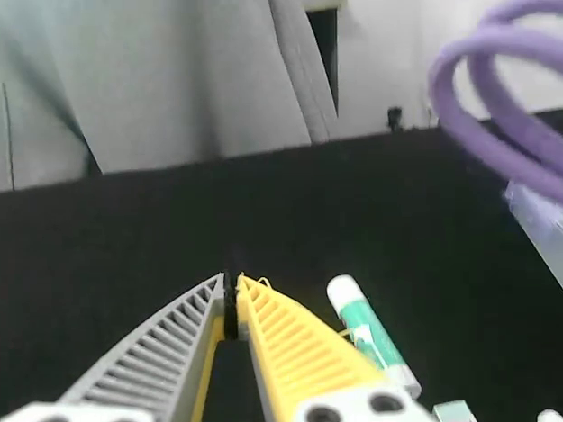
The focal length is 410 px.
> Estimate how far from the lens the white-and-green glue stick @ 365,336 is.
The white-and-green glue stick @ 365,336 is at a depth of 23.3 centimetres.
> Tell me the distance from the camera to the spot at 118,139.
The z-distance from the camera to the spot at 118,139 is 46.7 centimetres.
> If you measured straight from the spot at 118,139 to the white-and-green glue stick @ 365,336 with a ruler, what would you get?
The segment joining the spot at 118,139 and the white-and-green glue stick @ 365,336 has a length of 36.5 centimetres.
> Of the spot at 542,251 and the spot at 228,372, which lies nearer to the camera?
Of the two, the spot at 542,251 and the spot at 228,372, the one nearest the camera is the spot at 228,372.
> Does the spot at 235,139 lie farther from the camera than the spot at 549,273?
Yes
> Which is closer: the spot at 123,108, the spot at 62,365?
Between the spot at 123,108 and the spot at 62,365, the lens is nearest to the spot at 62,365.
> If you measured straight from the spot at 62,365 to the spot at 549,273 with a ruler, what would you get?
distance from the spot at 62,365 to the spot at 549,273 is roughly 32.8 centimetres
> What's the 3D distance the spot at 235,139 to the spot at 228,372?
The estimated distance from the spot at 228,372 to the spot at 235,139 is 30.2 centimetres.
